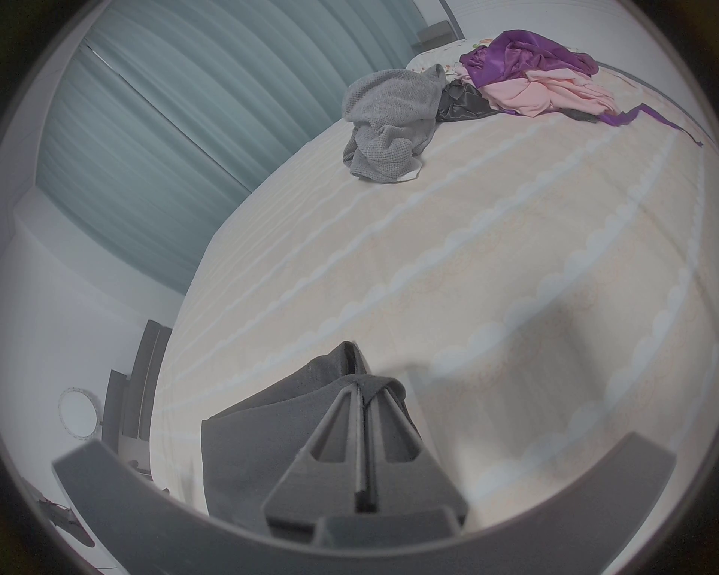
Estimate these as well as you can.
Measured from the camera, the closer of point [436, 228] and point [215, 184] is point [436, 228].
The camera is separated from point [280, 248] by 32.1 cm.
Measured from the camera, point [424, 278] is 14.9 cm away.
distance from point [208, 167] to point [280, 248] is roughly 142.5 cm
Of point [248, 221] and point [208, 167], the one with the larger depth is point [208, 167].
